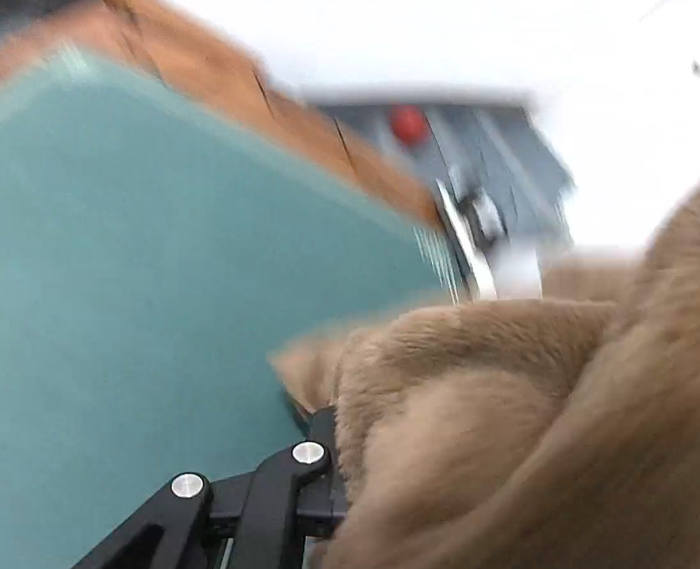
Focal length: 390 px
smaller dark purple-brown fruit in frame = 0
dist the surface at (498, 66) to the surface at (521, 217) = 908 millimetres
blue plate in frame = 0
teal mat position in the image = (101, 319)
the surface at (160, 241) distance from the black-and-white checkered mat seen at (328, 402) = black-and-white checkered mat not visible
